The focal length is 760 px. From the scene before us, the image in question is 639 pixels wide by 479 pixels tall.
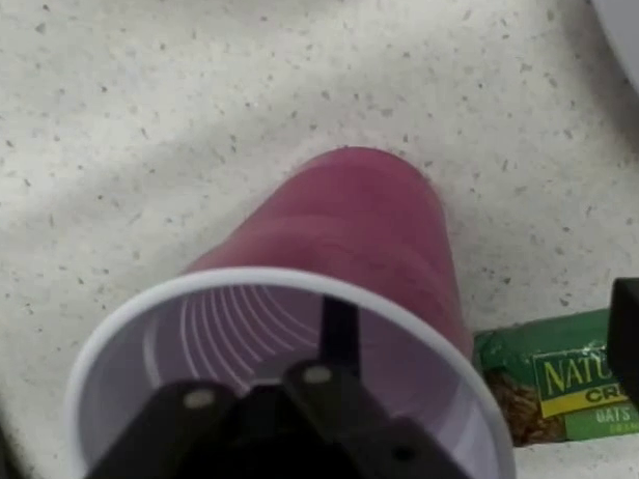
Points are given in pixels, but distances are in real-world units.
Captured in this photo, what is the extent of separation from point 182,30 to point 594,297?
15.9cm

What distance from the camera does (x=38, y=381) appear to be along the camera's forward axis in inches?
12.19

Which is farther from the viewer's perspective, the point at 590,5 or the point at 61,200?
the point at 61,200

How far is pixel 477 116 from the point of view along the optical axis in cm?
23.4

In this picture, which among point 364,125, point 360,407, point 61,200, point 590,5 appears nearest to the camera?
point 360,407

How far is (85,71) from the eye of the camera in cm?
25.1

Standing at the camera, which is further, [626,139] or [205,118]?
[205,118]

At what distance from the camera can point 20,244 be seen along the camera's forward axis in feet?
0.932

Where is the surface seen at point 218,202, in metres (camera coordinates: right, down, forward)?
(-0.034, -0.013, 0.262)

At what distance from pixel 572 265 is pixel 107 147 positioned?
161 mm

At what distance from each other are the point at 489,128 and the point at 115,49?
0.396 ft

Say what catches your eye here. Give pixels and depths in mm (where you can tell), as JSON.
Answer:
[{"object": "green granola bar packet", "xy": [568, 370], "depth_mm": 248}, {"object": "purple cup", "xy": [341, 210]}]

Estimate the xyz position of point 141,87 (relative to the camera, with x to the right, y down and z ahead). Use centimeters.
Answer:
(-5.7, -4.9, 25.0)

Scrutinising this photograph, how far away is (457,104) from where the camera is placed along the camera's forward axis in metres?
0.233

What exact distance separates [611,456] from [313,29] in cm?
18.6

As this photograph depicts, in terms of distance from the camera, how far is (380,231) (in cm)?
17.4

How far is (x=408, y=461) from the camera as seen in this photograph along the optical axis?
93 mm

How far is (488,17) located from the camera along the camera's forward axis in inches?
8.71
